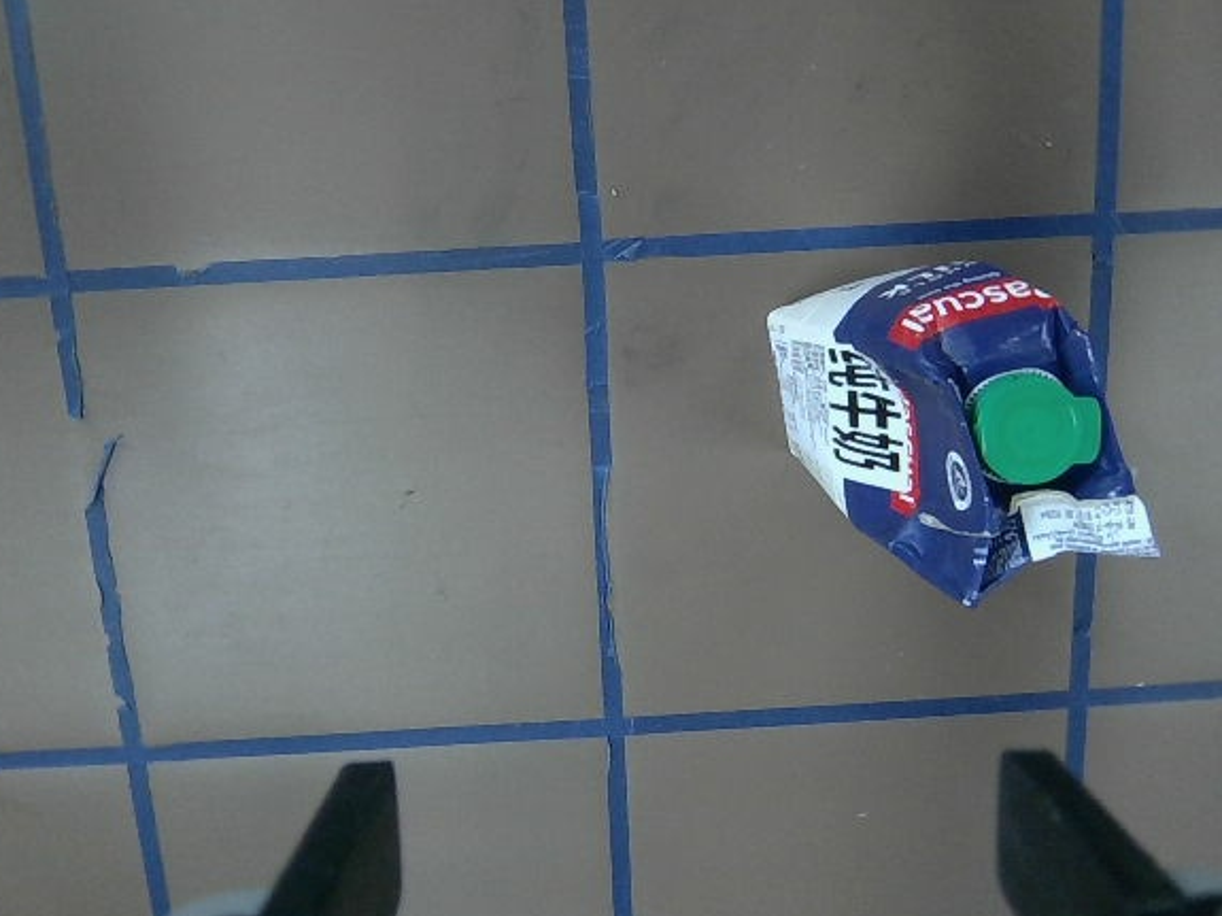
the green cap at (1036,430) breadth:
3.5 cm
